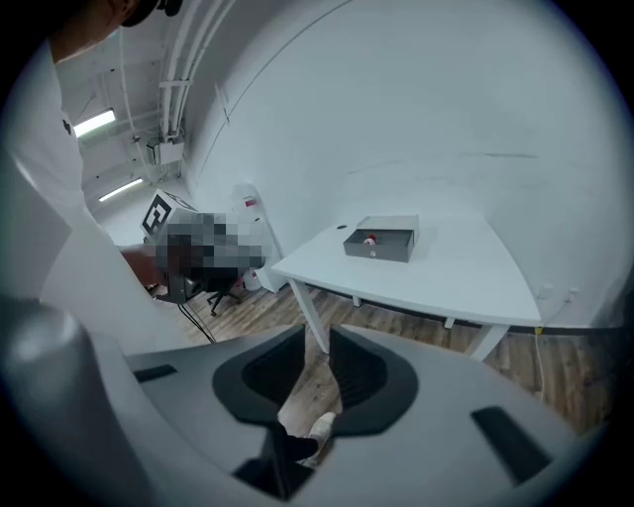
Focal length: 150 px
[INFO] the spot at (446, 293) distance from lens (cm): 27.2
[INFO] nearer item, the spot at (370, 161) vs the spot at (418, 133): spot at (418, 133)
[INFO] the spot at (380, 264) z distance from camera (cm): 44.8
[INFO] the spot at (239, 220) distance to camera (cm): 137.1
[INFO] distance between the spot at (380, 264) and the spot at (338, 175) (cm): 63.2
